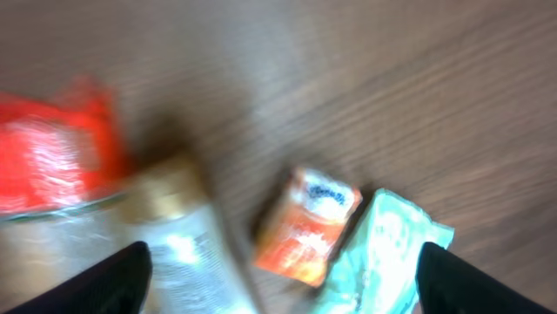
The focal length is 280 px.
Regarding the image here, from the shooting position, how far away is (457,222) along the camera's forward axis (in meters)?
0.24

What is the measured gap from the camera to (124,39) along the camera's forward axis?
0.17 metres

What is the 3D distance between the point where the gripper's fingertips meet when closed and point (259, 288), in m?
0.14

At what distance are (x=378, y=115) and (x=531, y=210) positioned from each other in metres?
0.17

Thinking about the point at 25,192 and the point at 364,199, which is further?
the point at 364,199

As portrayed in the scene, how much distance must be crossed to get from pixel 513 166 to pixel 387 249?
0.14 meters

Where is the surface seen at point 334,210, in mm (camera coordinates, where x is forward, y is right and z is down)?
(179, 35, 33)

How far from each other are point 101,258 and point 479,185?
0.907ft

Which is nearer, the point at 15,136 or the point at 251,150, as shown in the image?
the point at 15,136

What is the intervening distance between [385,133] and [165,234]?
16.4 cm

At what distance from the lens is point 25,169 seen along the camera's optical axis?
0.453 ft

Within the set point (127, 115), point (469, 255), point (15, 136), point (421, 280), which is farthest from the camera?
point (469, 255)

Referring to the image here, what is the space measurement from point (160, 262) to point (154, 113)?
0.09m

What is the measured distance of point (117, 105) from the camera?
17.9 cm

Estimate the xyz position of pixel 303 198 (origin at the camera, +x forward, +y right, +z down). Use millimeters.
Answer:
(177, 15, 25)

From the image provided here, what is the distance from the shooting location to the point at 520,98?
0.22 meters

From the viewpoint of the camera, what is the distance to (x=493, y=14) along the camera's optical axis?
0.21 meters

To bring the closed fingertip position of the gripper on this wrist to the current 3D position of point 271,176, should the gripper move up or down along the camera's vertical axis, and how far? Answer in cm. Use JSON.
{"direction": "up", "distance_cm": 2.1}

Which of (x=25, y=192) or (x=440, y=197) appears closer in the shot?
(x=25, y=192)

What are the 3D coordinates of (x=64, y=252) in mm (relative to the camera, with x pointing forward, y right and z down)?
(149, -114, 50)

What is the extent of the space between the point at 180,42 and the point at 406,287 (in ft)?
0.74

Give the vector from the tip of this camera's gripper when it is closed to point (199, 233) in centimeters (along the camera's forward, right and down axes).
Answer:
(6.6, -4.5, 0.9)

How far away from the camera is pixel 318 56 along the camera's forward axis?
0.19 meters

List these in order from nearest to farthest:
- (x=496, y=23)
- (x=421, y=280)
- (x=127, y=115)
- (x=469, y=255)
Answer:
(x=421, y=280) < (x=127, y=115) < (x=496, y=23) < (x=469, y=255)

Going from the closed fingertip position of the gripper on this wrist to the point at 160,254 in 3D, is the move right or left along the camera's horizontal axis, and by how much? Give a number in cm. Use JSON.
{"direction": "left", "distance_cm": 6.5}

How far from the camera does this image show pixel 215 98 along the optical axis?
0.616 feet

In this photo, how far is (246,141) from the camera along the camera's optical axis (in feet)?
0.64
